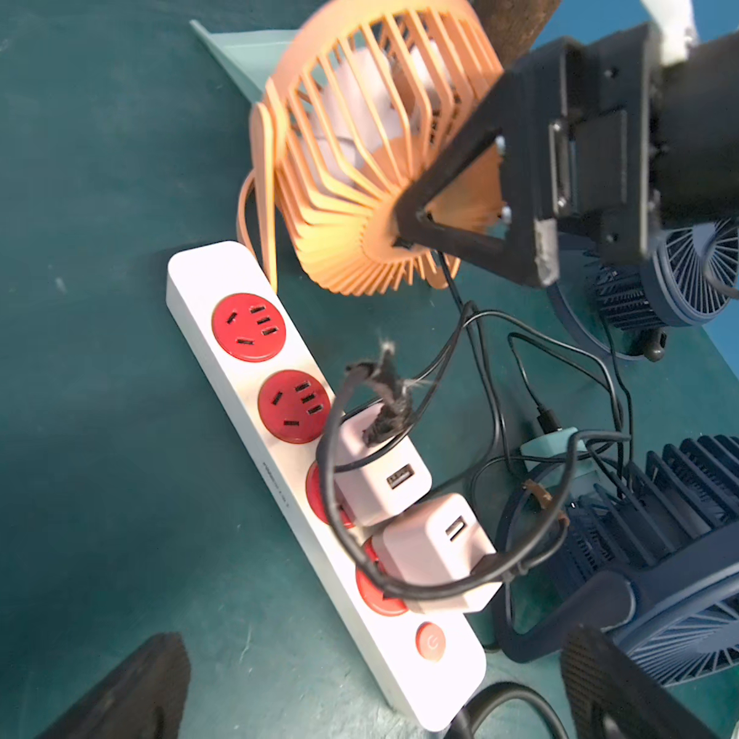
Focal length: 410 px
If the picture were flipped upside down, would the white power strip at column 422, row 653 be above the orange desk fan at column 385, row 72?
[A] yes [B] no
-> A
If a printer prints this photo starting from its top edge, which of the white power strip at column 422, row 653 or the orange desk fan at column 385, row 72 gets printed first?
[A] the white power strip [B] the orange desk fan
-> B
